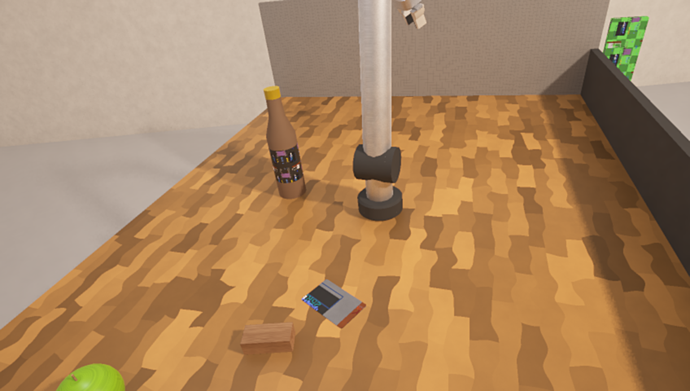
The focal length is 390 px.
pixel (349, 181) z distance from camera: 87.1 centimeters.
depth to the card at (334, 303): 57.5 centimeters.
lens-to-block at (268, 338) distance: 50.8 centimeters.
